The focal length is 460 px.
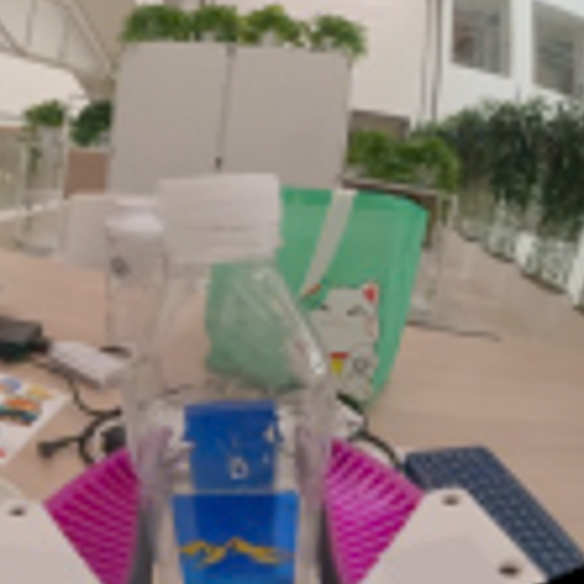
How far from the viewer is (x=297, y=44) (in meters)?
2.745

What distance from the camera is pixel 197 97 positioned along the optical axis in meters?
2.731

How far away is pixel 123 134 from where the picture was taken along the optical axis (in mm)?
2832

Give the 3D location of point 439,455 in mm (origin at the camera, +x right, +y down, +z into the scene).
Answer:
(168, 183, 474)

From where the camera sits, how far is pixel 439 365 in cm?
75.4

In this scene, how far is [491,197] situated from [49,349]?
434.1 centimetres

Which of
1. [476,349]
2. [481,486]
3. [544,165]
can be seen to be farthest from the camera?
[544,165]

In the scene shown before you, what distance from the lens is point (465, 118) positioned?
453.2 centimetres

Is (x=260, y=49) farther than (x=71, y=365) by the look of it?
Yes

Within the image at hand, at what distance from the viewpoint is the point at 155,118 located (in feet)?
9.152

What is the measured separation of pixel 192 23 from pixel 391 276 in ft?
9.468

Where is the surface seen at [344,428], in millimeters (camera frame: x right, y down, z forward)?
(60, 149, 484)

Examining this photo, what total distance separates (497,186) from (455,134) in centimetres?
113.1

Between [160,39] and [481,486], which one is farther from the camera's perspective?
[160,39]

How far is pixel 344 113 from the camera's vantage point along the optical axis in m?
2.702

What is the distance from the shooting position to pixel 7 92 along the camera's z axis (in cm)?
411.8

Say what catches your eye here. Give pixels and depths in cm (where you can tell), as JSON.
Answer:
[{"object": "clear plastic water bottle", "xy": [223, 407]}, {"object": "mint-green chair", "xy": [397, 249], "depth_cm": 52.7}]

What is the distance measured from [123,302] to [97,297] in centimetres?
26.9
